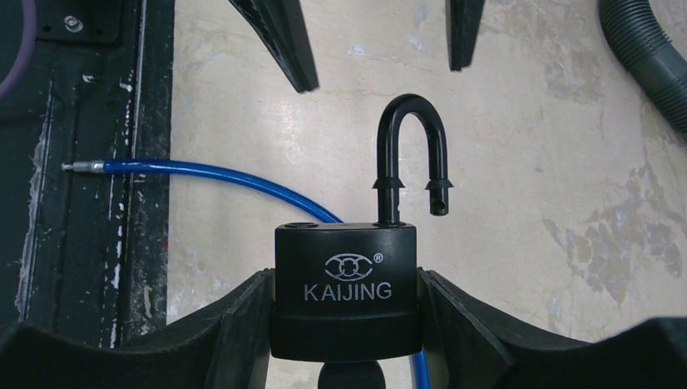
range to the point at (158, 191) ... 31.7cm
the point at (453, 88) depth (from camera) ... 39.2cm
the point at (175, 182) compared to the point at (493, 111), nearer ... the point at (175, 182)
